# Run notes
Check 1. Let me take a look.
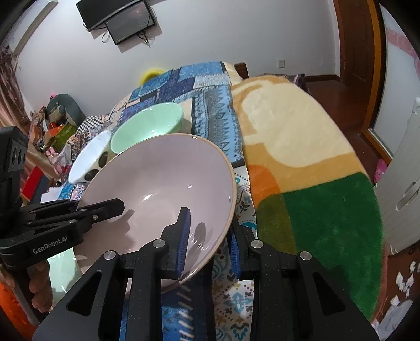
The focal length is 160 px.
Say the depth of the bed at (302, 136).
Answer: 171 millimeters
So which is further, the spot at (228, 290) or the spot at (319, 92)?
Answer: The spot at (319, 92)
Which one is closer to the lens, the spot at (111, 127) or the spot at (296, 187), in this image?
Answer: The spot at (296, 187)
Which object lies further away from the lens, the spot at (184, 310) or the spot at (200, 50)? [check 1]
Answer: The spot at (200, 50)
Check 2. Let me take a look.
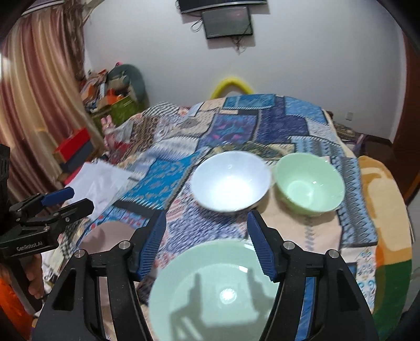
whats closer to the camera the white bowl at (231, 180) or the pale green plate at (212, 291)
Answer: The pale green plate
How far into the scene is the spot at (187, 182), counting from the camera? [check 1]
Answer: 153 millimeters
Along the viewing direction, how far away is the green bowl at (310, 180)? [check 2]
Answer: 275 millimeters
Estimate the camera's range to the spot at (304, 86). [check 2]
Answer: 1064 millimeters
